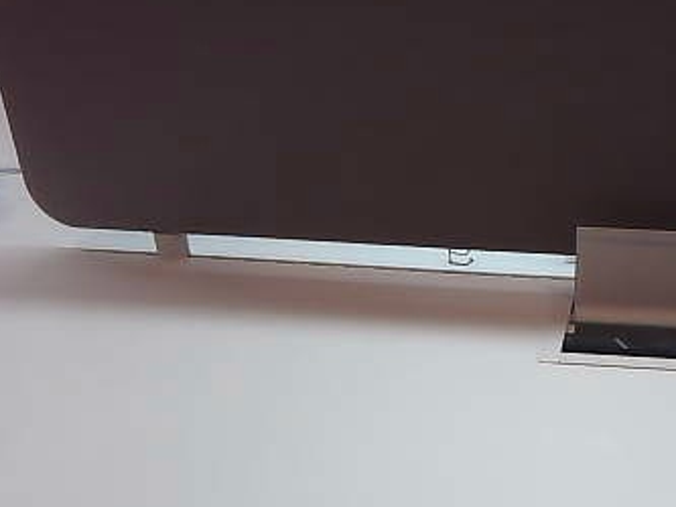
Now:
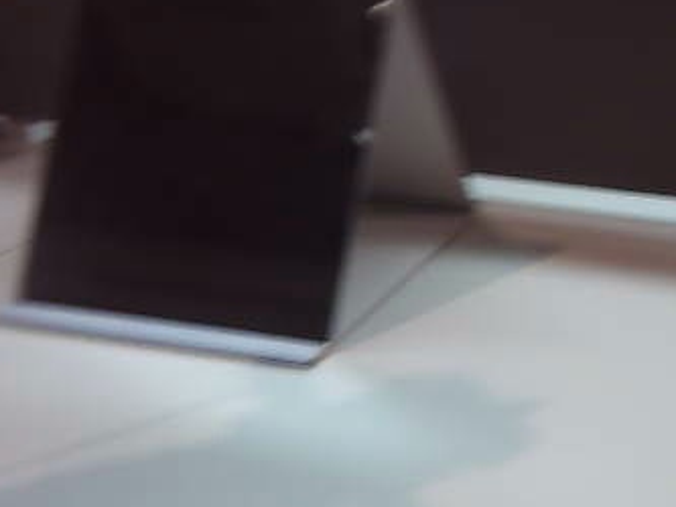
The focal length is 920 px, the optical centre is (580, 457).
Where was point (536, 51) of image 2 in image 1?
[262, 106]
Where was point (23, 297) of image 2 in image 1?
out of view
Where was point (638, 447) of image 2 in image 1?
[379, 498]
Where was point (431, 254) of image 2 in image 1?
[166, 317]
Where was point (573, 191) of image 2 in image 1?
[318, 243]
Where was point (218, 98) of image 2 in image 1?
out of view
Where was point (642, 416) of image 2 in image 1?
[385, 467]
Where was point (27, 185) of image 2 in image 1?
out of view
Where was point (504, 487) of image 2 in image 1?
out of view
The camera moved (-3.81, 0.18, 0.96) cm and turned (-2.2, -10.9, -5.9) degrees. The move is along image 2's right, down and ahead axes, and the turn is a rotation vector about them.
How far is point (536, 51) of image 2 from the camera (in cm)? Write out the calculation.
Same point in image 1: (262, 106)
Lens distortion: small
Without the rotation = (262, 106) rotated by (2.2, 10.9, 5.9) degrees = (482, 59)
Parallax in x = 482 - 536 = -54 px
Pixels from centre = 482 - 580 = -98 px
Depth = (focal length · move right - pixels from centre · move ahead) / parallax = (920 · (-3.81) - (-98) · 0.96) / (-54) = (-3505.2 - (-94.08)) / (-54) = -3411.12 / (-54) = 63.2 cm
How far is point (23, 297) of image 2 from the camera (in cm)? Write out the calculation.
Same point in image 1: out of view, so can't triangulate
Depth by eye ≈ 51.9 cm
